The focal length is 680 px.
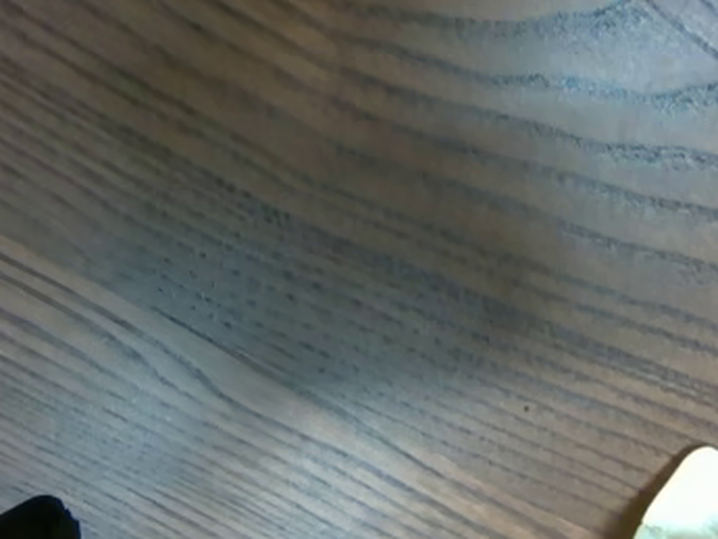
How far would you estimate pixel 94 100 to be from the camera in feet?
0.529

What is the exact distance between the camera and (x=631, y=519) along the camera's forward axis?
0.190 metres

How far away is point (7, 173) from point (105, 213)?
0.078ft

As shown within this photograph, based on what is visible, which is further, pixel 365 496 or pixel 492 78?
pixel 365 496

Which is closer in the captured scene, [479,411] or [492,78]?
[492,78]

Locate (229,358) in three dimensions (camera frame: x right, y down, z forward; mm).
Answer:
(-34, 24, 182)

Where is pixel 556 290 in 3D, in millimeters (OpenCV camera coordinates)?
(50, 5, 167)

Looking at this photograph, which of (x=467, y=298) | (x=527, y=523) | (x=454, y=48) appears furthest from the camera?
(x=527, y=523)

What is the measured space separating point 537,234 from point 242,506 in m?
0.116

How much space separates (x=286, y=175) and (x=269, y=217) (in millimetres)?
11

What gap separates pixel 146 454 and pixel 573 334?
123mm

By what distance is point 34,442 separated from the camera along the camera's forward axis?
0.196 meters

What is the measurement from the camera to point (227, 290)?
0.574 ft

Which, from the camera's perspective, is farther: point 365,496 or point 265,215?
point 365,496

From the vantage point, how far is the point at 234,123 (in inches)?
6.31

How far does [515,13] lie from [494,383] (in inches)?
3.62

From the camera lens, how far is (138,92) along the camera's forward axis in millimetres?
160

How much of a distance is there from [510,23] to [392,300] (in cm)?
7.1

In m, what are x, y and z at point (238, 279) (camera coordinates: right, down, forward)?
(-0.030, 0.003, 0.174)

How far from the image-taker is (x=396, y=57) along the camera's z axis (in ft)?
0.499

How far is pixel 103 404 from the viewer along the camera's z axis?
0.190m

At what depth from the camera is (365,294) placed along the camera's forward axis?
172 mm

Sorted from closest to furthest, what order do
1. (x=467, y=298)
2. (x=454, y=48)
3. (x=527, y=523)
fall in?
1. (x=454, y=48)
2. (x=467, y=298)
3. (x=527, y=523)
